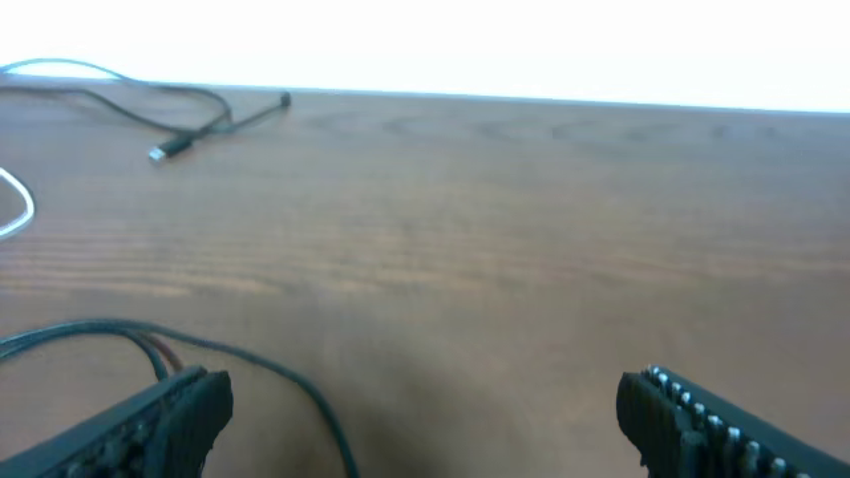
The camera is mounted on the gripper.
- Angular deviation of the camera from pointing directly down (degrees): 48
